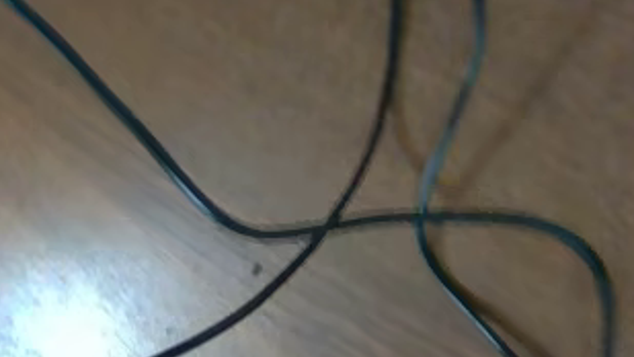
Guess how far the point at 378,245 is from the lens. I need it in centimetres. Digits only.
26.7

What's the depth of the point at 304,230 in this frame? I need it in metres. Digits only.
0.281

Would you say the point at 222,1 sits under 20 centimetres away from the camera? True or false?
False.

